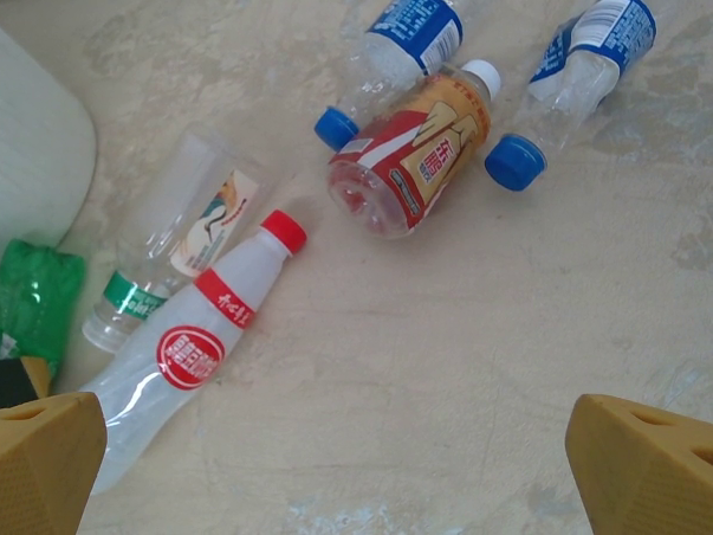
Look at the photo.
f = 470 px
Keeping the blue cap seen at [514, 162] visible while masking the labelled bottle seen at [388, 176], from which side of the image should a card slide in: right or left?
Left

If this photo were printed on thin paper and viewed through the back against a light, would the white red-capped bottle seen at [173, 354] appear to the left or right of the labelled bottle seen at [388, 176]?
Right

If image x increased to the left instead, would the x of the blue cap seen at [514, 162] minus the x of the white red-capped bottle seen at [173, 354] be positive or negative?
Negative

